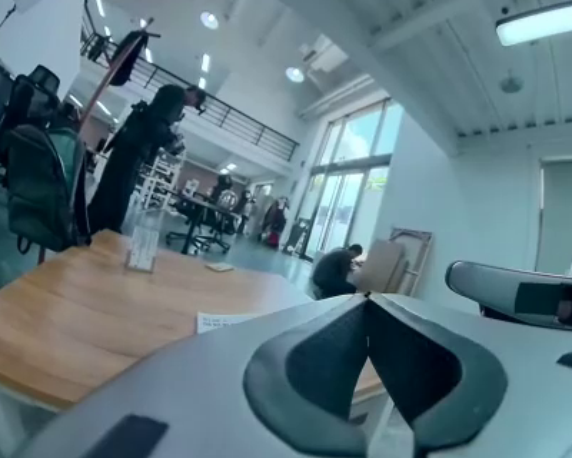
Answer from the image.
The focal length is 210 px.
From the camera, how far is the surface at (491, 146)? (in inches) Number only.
70.0

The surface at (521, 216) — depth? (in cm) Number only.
147.1

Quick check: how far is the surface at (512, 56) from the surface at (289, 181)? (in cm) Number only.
568.4

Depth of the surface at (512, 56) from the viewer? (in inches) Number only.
29.9

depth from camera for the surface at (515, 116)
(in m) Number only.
1.304

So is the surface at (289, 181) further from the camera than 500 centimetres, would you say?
yes

